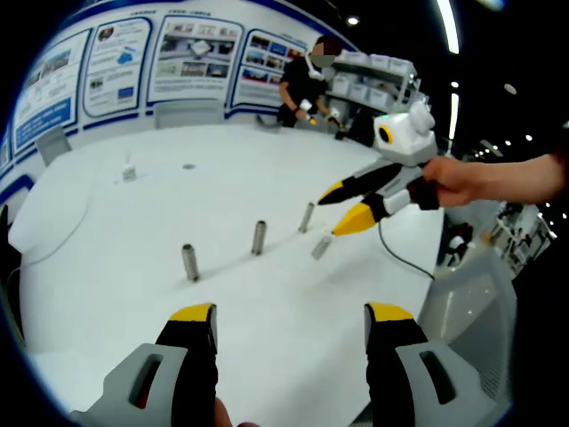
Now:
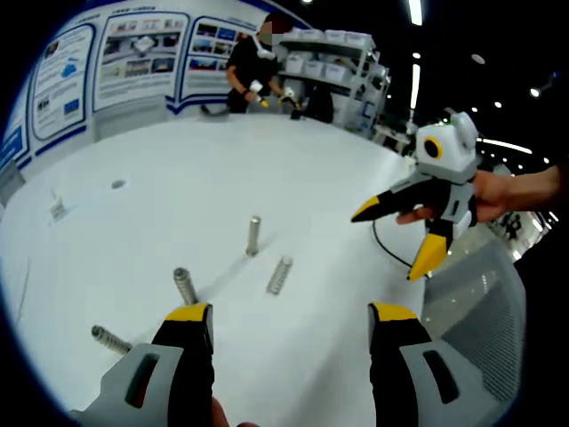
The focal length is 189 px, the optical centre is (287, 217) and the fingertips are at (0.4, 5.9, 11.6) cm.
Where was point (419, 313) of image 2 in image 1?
[416, 314]
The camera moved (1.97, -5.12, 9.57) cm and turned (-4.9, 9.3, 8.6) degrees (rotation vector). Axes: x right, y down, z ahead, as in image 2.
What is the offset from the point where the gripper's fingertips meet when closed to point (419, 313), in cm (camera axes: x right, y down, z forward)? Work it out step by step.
In image 1: (416, 314)
Lens distortion: too large to triangulate
Depth by eye ~ 20.5 cm
Right of the camera ~ 19.7 cm
Down from the camera ~ 14.3 cm
From the fingertips = (right, down, depth) - fingertips = (19.7, 14.3, 20.5) - (0.4, 5.9, 11.6) = (19.3, 8.4, 8.9) cm
Would the fingertips close on that exact spot? no
